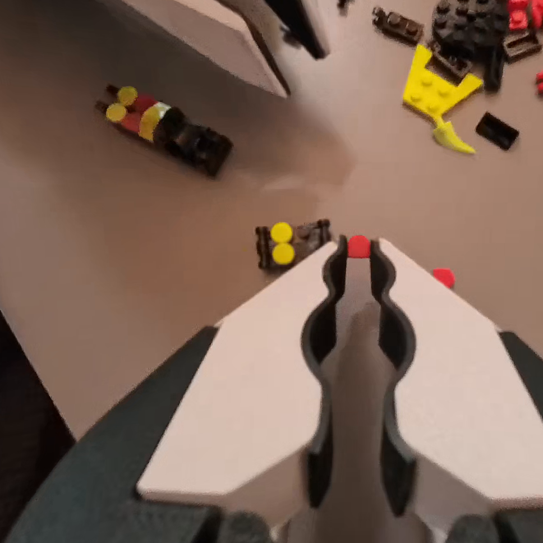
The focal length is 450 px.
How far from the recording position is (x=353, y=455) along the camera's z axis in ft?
0.53

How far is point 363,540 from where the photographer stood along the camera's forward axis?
0.15m

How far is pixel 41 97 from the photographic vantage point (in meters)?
0.22

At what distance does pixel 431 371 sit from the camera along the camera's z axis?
0.259 ft

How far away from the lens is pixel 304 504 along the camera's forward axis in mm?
74

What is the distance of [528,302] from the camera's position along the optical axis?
15.6cm

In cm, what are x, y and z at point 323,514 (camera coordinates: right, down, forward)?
(2.1, 8.9, 16.0)

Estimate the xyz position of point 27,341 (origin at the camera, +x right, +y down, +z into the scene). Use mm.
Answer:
(-90, 29, 199)

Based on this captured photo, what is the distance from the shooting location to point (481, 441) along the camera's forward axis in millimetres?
65

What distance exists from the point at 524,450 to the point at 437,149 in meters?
0.14

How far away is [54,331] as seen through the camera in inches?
7.76

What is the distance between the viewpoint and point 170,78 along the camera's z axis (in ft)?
0.68

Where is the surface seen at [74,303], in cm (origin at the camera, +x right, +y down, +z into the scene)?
(-7.3, 1.4, 19.8)
